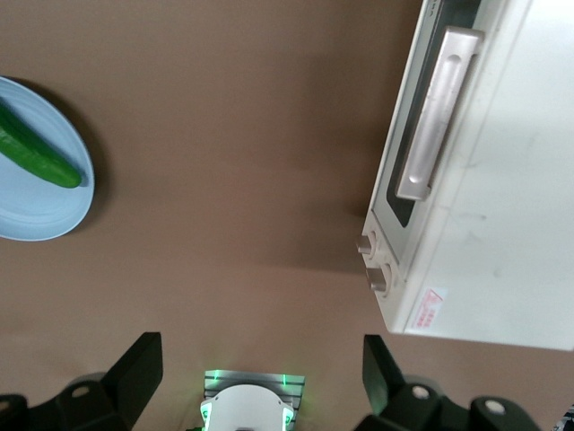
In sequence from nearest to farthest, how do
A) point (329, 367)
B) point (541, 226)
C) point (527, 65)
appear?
point (527, 65)
point (541, 226)
point (329, 367)

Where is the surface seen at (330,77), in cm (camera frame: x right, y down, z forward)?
(4.9, -17.1, 42.7)

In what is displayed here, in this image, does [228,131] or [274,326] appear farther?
[274,326]

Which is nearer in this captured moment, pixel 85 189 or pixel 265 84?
pixel 265 84

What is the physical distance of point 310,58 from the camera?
16.41 inches

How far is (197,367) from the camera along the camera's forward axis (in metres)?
0.657

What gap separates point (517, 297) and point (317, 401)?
51.8 cm

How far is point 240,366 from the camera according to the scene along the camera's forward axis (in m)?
0.659

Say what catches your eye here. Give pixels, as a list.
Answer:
- door (408, 135)

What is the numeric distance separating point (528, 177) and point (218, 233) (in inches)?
15.55

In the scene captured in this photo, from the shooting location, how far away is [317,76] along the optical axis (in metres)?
0.426

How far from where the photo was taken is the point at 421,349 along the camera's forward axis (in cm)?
65.1

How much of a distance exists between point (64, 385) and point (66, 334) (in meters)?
0.142

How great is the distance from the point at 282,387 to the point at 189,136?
51.9 cm

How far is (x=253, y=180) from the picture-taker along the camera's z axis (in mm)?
486

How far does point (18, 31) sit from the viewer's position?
0.395m

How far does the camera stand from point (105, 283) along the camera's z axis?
561 mm

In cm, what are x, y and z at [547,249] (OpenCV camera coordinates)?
(22.7, 2.9, 30.3)
